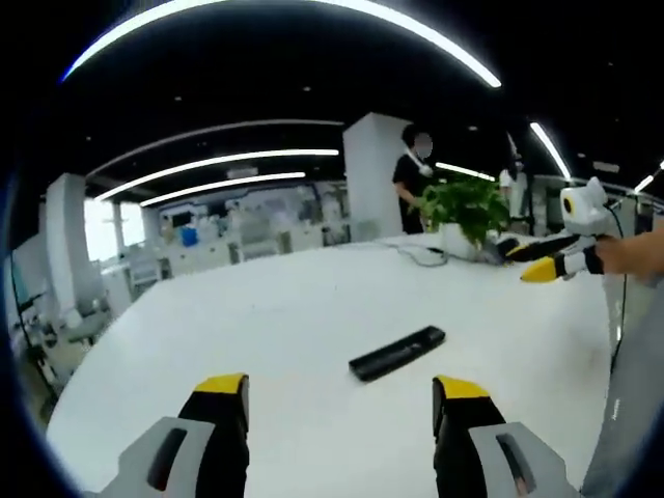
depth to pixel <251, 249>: 244.2 centimetres
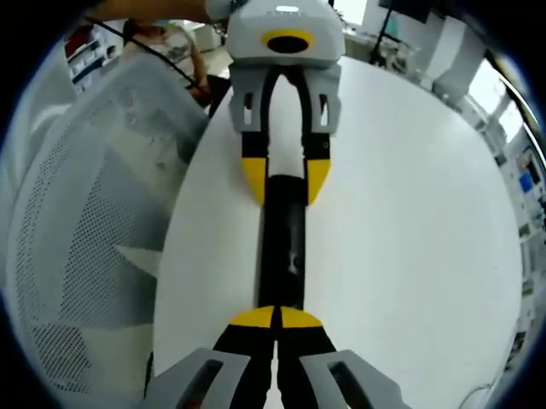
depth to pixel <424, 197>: 19.2 centimetres
